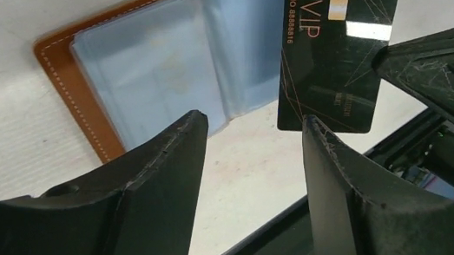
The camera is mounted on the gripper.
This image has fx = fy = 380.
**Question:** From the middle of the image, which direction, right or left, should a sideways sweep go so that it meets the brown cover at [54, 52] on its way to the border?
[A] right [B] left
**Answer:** B

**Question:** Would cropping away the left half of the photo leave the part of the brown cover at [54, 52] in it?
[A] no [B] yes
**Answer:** A

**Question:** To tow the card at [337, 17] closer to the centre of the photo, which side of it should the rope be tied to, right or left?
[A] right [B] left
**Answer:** B

